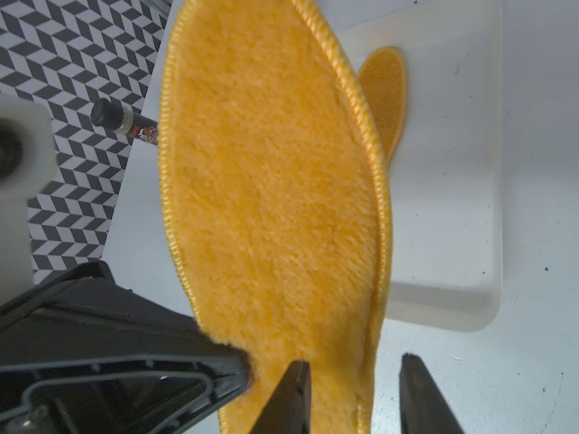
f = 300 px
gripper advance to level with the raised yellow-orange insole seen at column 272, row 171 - 1.1 inches
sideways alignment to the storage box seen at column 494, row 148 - 5.6 inches right
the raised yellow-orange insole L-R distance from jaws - 0.8 inches left
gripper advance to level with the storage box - 7.8 inches
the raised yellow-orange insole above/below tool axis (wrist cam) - 2.0 inches up
